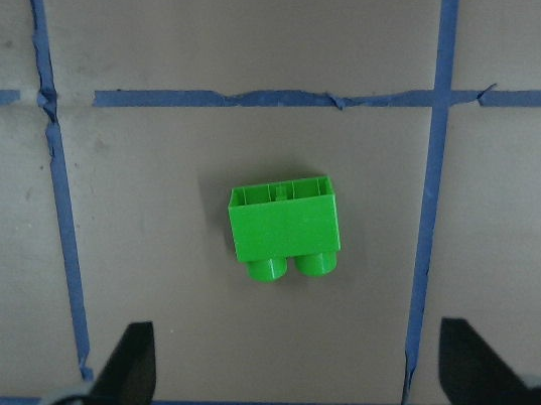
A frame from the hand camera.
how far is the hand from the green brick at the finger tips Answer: 4.6 inches.
